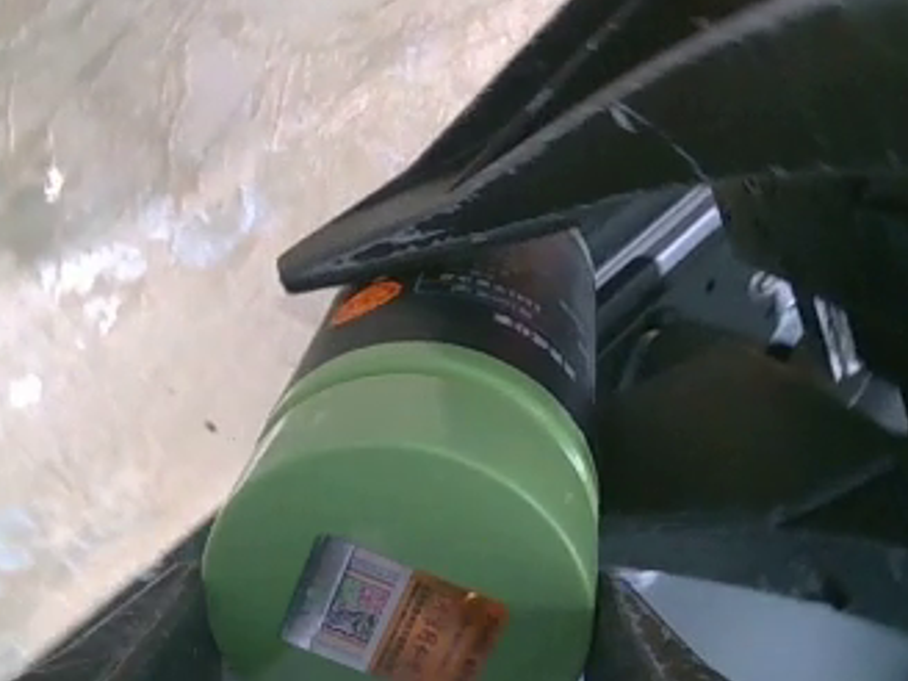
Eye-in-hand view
Q1. Compute the distance from the fingertips to the green pill bottle near (x=402, y=538). In centimeters, please.
A1. about 2.3 centimetres

